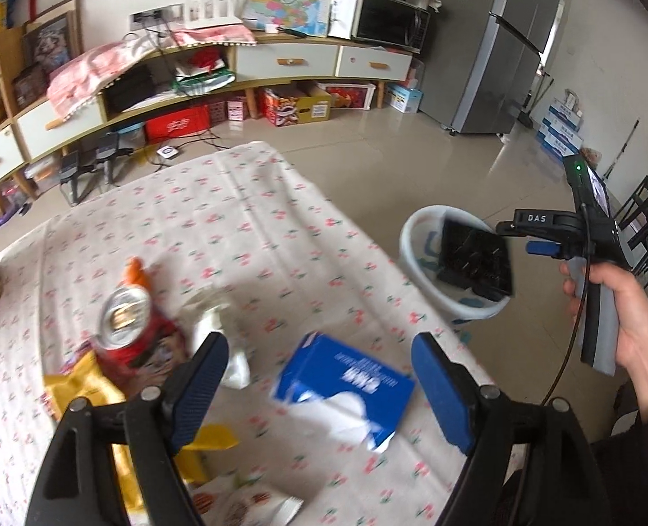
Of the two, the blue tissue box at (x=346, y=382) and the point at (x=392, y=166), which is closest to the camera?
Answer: the blue tissue box at (x=346, y=382)
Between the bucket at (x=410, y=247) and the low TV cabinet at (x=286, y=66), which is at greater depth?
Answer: the low TV cabinet
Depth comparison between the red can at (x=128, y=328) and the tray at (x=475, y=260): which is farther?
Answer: the tray
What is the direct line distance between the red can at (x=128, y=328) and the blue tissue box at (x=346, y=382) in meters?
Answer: approx. 0.160 metres
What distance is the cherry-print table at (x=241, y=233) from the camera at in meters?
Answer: approx. 0.296 metres
